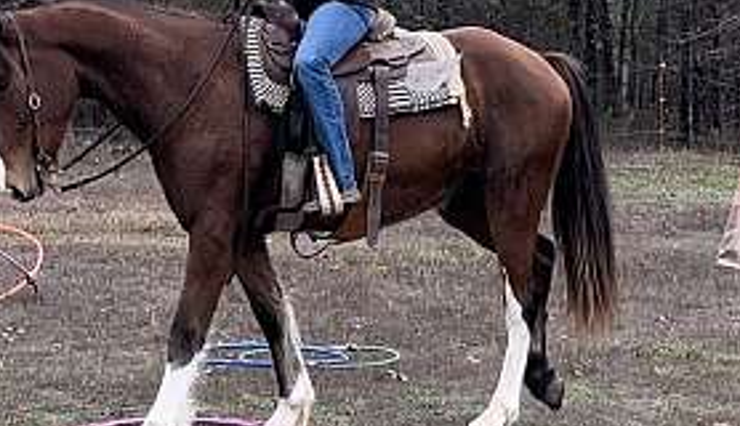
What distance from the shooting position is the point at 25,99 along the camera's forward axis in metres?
5.78

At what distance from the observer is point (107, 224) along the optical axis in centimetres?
1427

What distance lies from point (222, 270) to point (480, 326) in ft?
12.1

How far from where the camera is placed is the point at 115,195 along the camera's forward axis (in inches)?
687

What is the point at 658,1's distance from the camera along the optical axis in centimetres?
2980

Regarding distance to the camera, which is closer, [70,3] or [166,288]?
[70,3]

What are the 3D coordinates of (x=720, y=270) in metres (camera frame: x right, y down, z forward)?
(2.94, 0.48, 12.01)

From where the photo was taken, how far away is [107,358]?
26.2 feet

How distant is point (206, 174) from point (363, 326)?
348cm

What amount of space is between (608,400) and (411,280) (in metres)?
3.91

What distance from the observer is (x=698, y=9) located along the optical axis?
94.9ft

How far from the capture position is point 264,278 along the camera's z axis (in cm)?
639

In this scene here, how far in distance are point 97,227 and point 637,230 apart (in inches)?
218

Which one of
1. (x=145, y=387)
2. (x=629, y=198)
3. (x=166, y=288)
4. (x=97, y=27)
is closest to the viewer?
(x=97, y=27)

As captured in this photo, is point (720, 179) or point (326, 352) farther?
point (720, 179)

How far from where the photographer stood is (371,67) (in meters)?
6.35

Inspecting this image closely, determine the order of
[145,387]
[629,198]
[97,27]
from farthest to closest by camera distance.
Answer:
1. [629,198]
2. [145,387]
3. [97,27]

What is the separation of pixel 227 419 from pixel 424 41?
1.96 meters

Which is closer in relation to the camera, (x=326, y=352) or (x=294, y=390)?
(x=294, y=390)

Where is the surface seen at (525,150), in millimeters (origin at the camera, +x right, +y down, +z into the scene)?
(743, -299, 6786)

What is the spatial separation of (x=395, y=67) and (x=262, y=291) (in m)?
1.17

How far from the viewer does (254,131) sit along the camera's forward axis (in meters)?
6.04

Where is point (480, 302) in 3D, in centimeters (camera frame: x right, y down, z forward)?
(79, 64, 1016)
